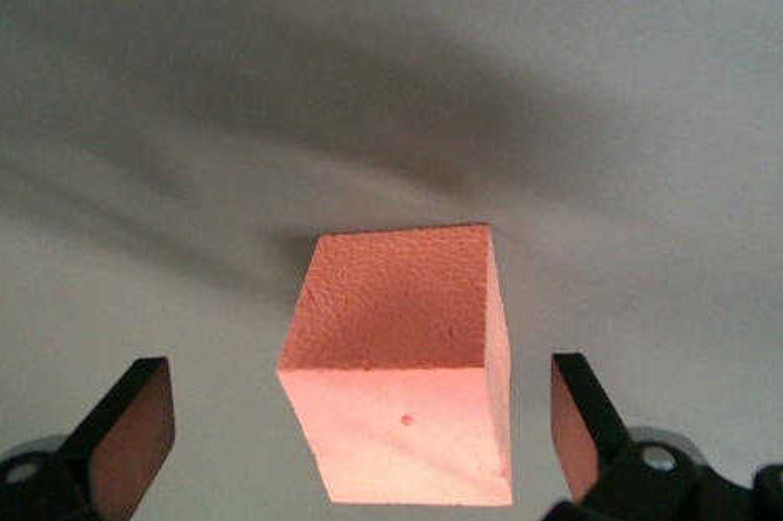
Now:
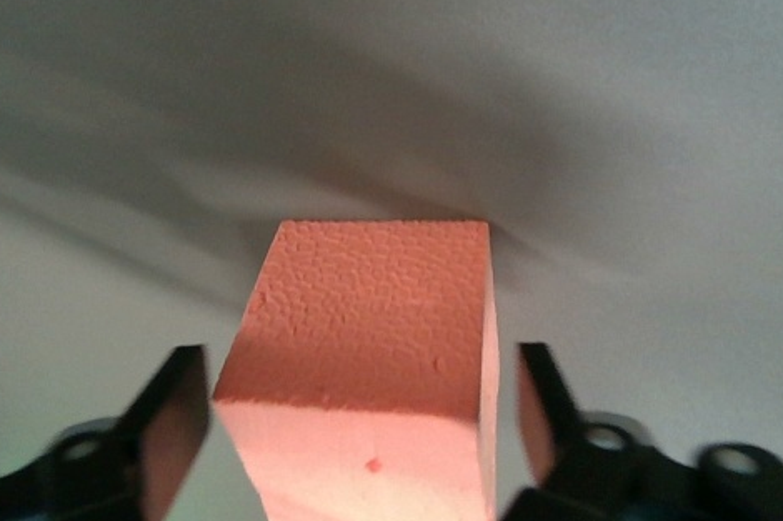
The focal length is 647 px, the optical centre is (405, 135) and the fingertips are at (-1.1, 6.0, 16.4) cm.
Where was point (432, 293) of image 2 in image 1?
[446, 281]
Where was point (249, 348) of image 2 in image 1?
[301, 331]
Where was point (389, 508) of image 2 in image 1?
[421, 458]
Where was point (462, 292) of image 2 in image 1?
[470, 278]
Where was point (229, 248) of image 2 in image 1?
[278, 260]
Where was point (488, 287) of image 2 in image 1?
[492, 274]
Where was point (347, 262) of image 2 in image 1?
[376, 263]
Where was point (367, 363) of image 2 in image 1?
[397, 335]
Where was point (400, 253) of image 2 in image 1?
[419, 253]
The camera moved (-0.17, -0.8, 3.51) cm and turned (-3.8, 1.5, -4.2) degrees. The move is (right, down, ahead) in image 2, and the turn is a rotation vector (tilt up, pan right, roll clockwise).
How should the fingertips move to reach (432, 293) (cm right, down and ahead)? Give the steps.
Same point in image 1: (446, 281)
Lens distortion: small
Without the rotation = (446, 281) rotated by (3.8, -1.5, 4.2) degrees = (420, 238)
Parallax in y = 238 - 293 = -55 px
Pixels from centre = 238 - 135 = 103 px
Depth = (focal length * move down - pixels from centre * move ahead) / parallax = (647 * (-0.8) - 103 * 3.51) / (-55) = (-517.6 - 361.53) / (-55) = -879.13 / (-55) = 16.0 cm
Right of the camera = (x - centre x) * depth / focal length = (432 - 405) * 16.0 / 647 = 0.7 cm
Down from the camera = (y - centre y) * depth / focal length = (293 - 135) * 16.0 / 647 = 3.9 cm
From the fingertips = (right, down, depth) - fingertips = (0.7, 3.9, 16.0) - (-1.1, 6.0, 16.4) = (1.8, -2.1, -0.4) cm
Between the fingers? no
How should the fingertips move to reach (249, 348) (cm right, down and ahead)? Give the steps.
Same point in image 1: (301, 331)
Lens distortion: small
Without the rotation = (301, 331) rotated by (3.8, -1.5, 4.2) degrees = (273, 277)
Parallax in y = 277 - 348 = -71 px
Pixels from centre = 277 - 135 = 142 px
Depth = (focal length * move down - pixels from centre * move ahead) / parallax = (647 * (-0.8) - 142 * 3.51) / (-71) = (-517.6 - 498.42) / (-71) = -1016.02 / (-71) = 14.3 cm
Right of the camera = (x - centre x) * depth / focal length = (249 - 405) * 14.3 / 647 = -3.4 cm
Down from the camera = (y - centre y) * depth / focal length = (348 - 135) * 14.3 / 647 = 4.7 cm
From the fingertips = (right, down, depth) - fingertips = (-3.4, 4.7, 14.3) - (-1.1, 6.0, 16.4) = (-2.3, -1.3, -2.1) cm
Between the fingers? maybe
